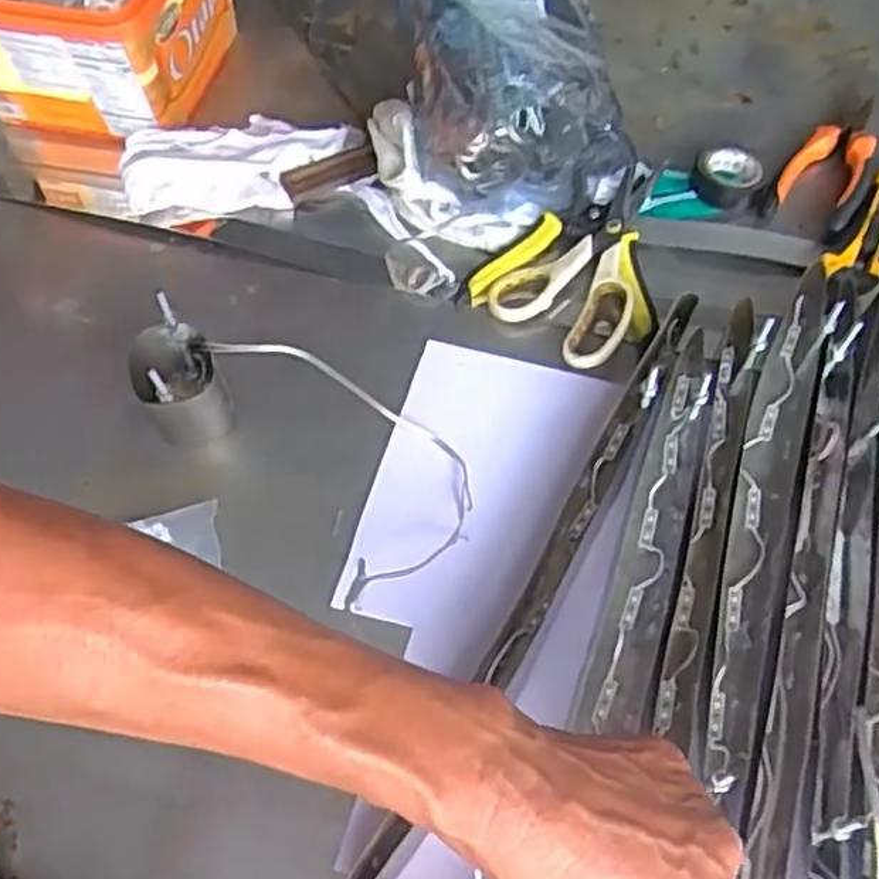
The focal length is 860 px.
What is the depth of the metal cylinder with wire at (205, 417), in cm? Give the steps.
Edges: (154, 295), (435, 561)
True size parallel to the image plane ≈ 23.6 cm
Size in the image = √((435 − 154)² + (561 − 295)²) = 387 px
Depth = focal length × true size / size in the image = 860 × 23.6 / 387 = 52.4 cm
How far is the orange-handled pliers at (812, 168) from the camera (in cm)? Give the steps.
Edges: (872, 98), (771, 228)
True size parallel to the image plane ≈ 12.2 cm
Size in the image = √((872 − 771)² + (228 − 98)²) = 165 px
Depth = focal length × true size / size in the image = 860 × 12.2 / 165 = 63.6 cm
